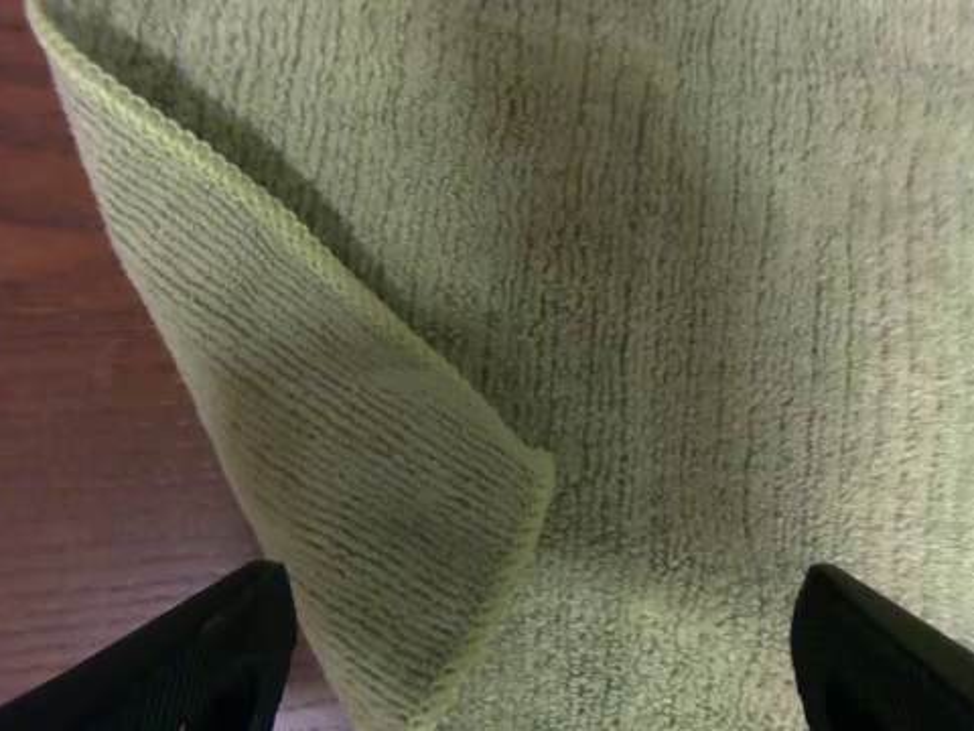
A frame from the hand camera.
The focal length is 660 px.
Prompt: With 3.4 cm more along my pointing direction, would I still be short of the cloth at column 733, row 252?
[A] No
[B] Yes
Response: B

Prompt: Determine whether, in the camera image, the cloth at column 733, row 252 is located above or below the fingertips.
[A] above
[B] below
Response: A

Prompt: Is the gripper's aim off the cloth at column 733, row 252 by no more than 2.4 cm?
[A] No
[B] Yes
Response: A

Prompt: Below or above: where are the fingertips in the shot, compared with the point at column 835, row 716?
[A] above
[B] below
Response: A

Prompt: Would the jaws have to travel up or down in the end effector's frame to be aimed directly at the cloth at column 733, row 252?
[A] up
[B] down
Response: A

